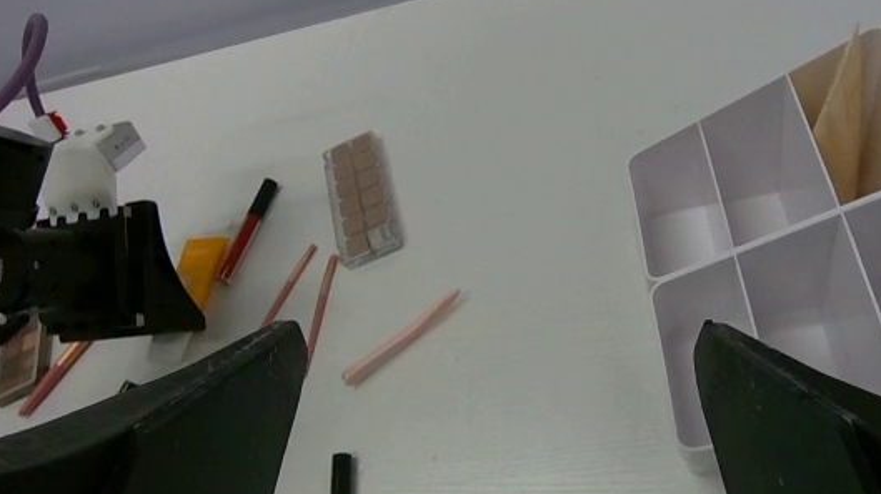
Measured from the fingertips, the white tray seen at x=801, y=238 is 9.2 inches away.
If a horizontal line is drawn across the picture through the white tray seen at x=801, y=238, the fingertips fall below it.
